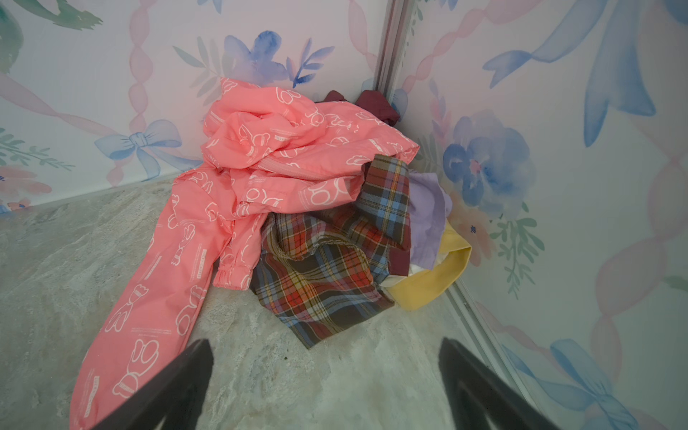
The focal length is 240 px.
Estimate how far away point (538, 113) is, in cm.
27.2
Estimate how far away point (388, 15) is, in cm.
43.2
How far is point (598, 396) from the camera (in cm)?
28.2
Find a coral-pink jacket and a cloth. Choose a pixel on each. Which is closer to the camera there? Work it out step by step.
Coral-pink jacket: at (268, 148), depth ≈ 37.1 cm
Cloth: at (327, 283), depth ≈ 30.1 cm
Comparison: 30.1 < 37.1
Closer: cloth
